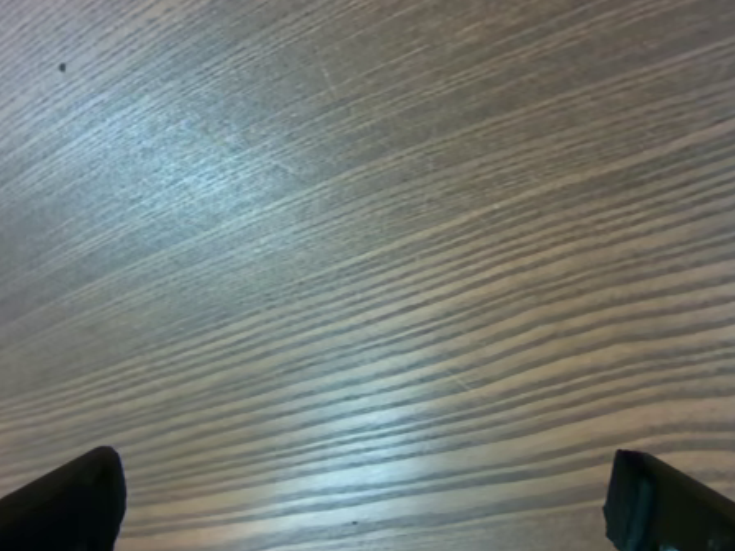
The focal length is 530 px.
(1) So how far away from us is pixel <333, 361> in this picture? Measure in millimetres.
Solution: 257 millimetres.
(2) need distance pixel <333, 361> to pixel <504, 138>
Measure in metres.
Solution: 0.128 metres.
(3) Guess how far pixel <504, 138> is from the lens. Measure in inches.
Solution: 7.9 inches.
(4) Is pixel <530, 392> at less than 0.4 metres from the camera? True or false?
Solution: True.
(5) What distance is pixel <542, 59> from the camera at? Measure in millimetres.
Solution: 187 millimetres.
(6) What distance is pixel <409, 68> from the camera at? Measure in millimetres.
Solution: 202 millimetres.
